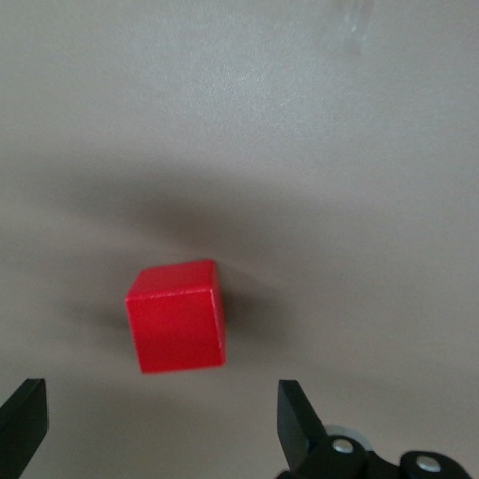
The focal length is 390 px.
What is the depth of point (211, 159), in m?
0.234
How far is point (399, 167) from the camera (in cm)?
22.7
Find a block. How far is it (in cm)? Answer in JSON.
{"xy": [176, 315], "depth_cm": 20.9}
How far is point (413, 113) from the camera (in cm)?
21.8
